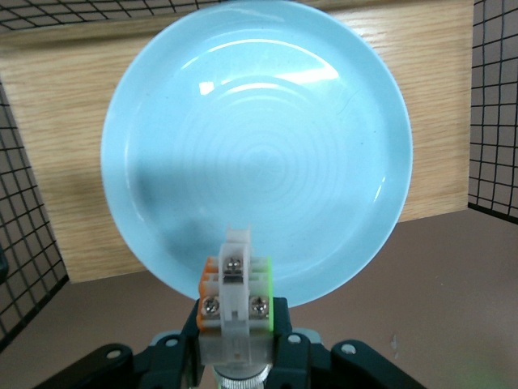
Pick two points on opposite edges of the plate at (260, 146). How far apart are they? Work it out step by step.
Physical span ≈ 18.7 cm
Opposite edges: (102, 138), (412, 163)
Apparent span = √((412 - 102)² + (163 - 138)²) = 311 px
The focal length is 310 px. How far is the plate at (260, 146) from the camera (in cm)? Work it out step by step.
Depth = focal length · physical span / apparent span = 310 · 18.7 / 311 = 18.6 cm
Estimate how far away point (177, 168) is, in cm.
19.6
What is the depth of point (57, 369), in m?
0.402
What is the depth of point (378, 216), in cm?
21.2
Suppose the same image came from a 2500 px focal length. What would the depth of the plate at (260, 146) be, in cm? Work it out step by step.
Depth = focal length · physical span / apparent span = 2500 · 18.7 / 311 = 150.3 cm
